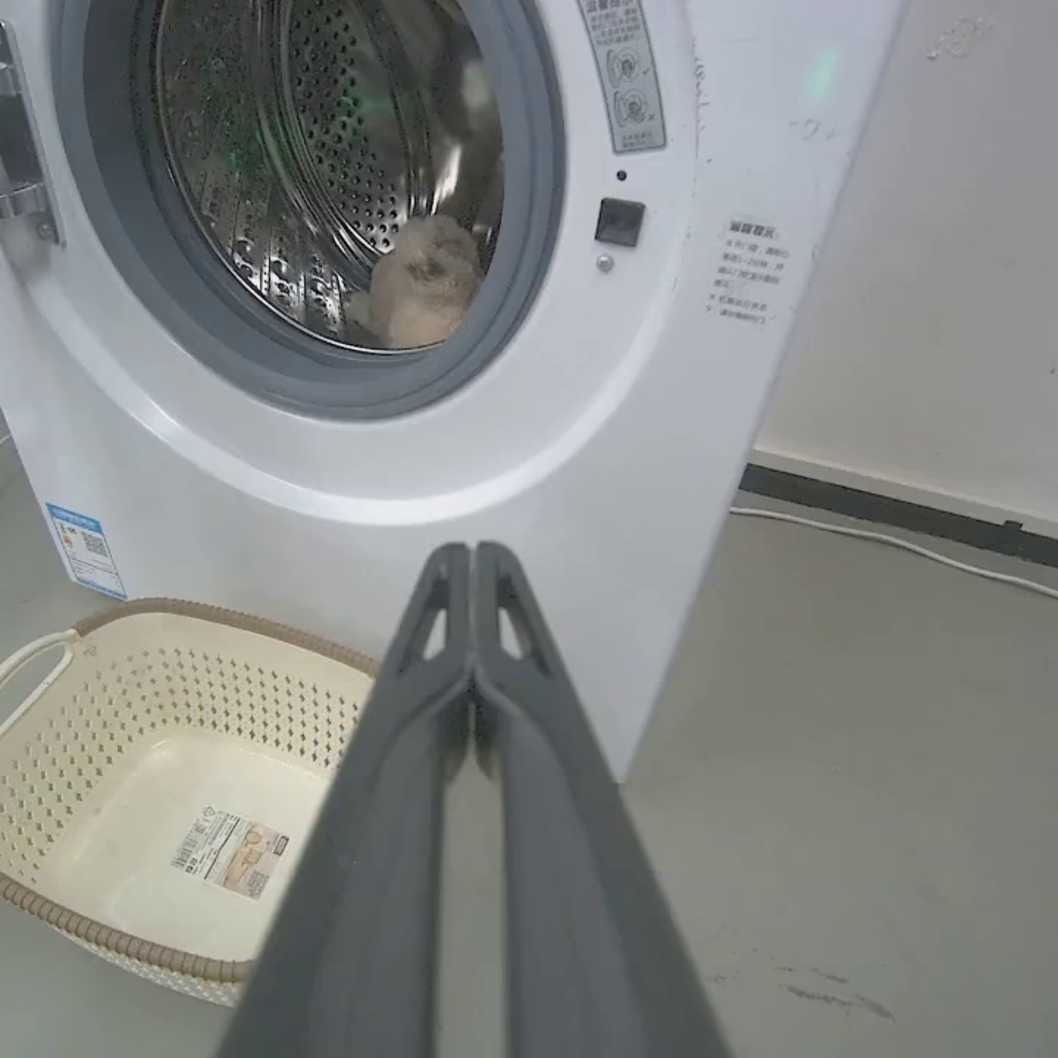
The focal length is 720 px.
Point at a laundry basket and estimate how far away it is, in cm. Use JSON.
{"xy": [128, 805], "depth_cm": 61.4}
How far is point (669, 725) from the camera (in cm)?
71.1
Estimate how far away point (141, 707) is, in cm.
63.9
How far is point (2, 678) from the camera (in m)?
0.511
